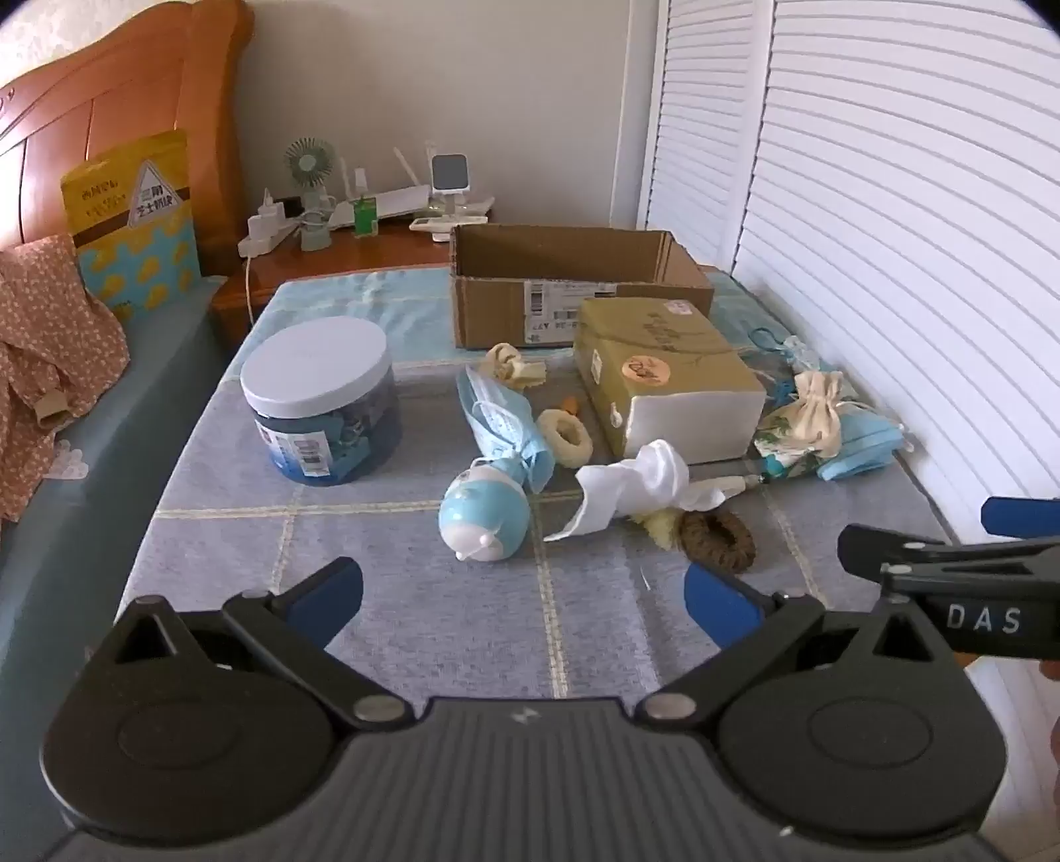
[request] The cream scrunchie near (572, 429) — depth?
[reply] Around 321 mm.
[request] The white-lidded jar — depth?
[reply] Around 264 mm.
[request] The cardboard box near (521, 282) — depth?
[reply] Around 372 mm.
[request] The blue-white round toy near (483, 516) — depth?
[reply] Around 233 mm.
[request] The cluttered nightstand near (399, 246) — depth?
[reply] Around 773 mm.
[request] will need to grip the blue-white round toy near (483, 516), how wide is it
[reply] Around 45 mm.
